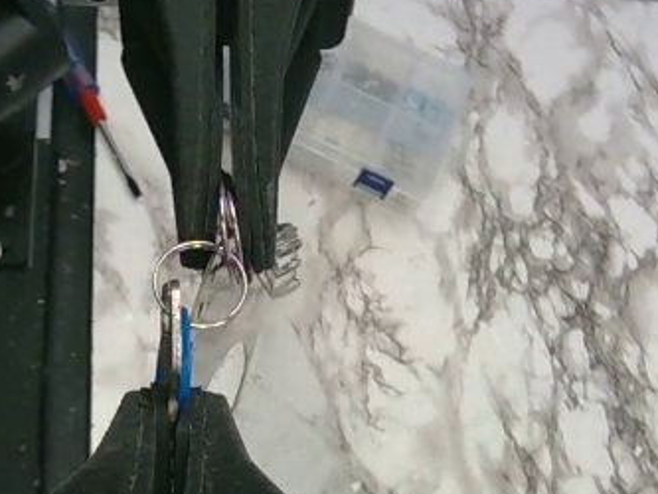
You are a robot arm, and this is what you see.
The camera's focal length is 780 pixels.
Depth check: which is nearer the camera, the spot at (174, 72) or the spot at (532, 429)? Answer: Closer: the spot at (174, 72)
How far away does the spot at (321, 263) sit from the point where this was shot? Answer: It's about 59.1 cm away.
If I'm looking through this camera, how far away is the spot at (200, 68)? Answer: 15.7 cm, roughly.
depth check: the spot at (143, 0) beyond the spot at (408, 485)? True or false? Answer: false
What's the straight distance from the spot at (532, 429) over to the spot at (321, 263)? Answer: About 19.5 cm apart.
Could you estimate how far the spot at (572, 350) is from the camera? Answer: 62.1 cm, roughly.
